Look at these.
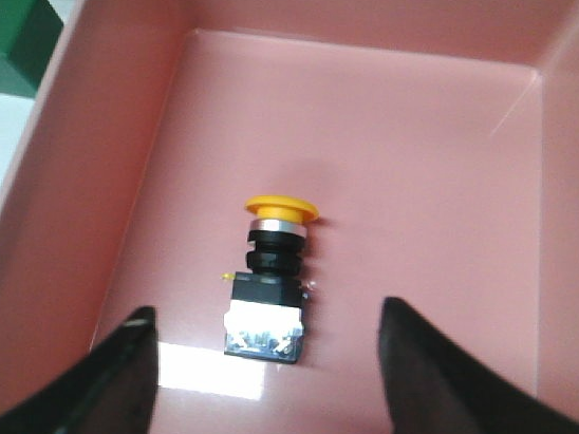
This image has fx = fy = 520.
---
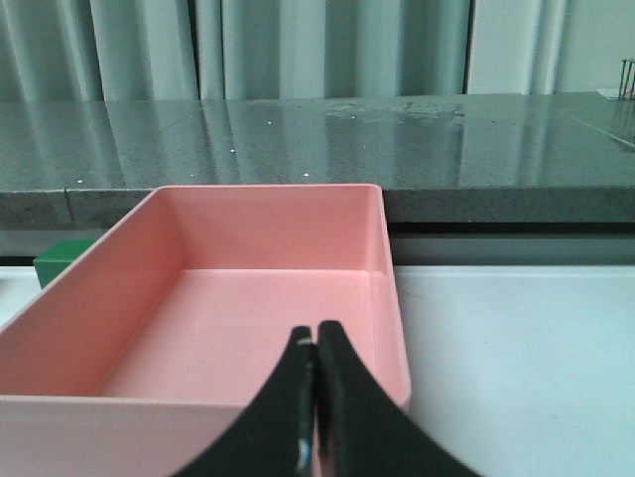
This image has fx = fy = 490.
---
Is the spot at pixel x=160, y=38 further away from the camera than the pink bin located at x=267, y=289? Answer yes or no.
yes
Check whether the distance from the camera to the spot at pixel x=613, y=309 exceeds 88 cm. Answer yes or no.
no
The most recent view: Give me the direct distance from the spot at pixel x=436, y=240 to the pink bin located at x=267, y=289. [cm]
19.9 cm
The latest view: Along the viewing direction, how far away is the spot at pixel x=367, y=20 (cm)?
105.4 cm
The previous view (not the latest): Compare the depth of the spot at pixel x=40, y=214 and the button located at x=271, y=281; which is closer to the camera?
the spot at pixel x=40, y=214
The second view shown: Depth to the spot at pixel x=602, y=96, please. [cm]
101.2 cm
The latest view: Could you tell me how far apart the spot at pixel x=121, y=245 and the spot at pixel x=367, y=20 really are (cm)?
82.1 cm
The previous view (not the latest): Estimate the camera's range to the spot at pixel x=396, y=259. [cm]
28.4 cm
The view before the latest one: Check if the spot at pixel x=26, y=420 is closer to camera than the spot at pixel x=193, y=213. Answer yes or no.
yes
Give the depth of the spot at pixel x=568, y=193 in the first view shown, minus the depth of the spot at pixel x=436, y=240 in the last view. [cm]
-30.1 cm
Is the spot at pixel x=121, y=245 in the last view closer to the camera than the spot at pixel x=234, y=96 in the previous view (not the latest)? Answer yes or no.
no
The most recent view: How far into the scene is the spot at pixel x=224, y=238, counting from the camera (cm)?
54.3 cm
